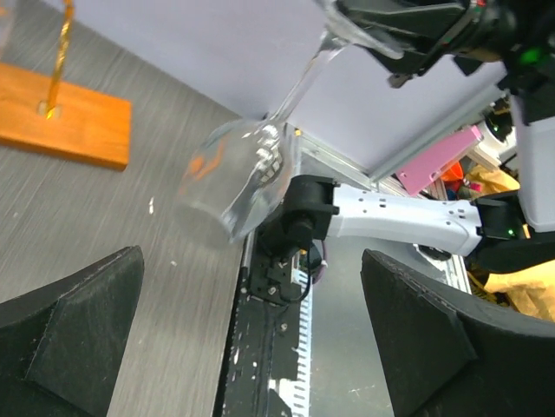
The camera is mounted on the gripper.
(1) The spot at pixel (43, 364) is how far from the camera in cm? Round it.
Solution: 8cm.
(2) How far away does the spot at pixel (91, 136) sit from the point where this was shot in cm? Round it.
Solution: 49cm.
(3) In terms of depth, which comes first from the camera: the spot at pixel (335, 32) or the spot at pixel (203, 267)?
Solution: The spot at pixel (335, 32).
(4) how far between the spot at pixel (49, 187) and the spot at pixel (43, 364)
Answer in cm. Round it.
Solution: 44cm.
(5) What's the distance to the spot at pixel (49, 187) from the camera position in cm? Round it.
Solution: 45cm.
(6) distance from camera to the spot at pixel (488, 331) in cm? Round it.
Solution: 7cm.
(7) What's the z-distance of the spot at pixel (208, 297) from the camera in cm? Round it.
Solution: 50cm.
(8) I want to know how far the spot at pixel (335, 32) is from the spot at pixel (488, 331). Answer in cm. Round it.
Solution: 18cm.
